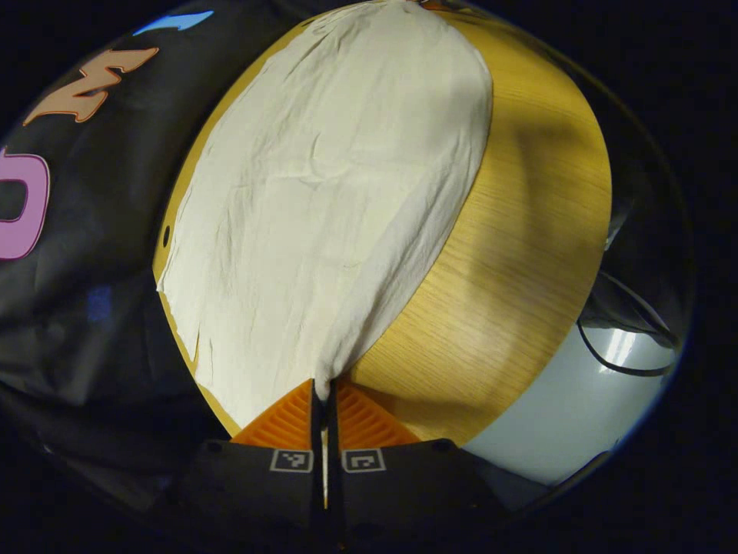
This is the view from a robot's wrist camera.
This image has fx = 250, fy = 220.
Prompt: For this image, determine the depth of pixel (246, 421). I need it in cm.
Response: 17.3cm

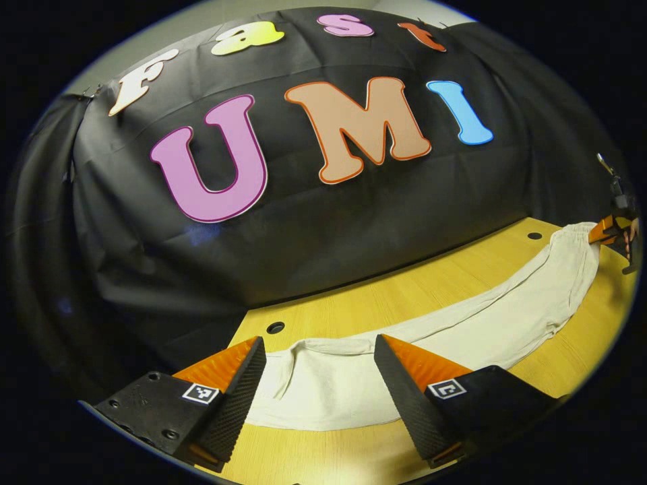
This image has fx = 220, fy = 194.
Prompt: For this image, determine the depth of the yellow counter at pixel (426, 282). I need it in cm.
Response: 49.2cm

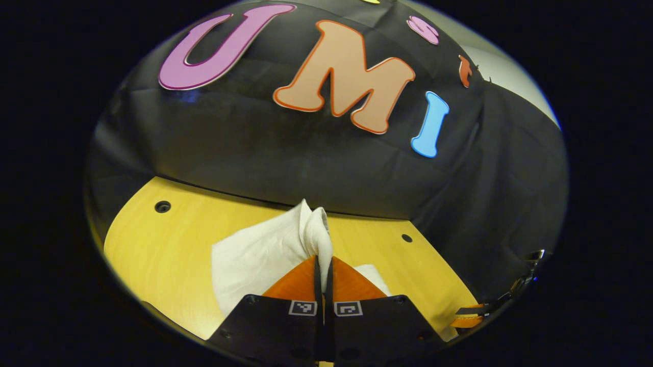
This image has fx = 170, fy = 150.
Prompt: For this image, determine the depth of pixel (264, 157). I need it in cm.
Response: 36.9cm

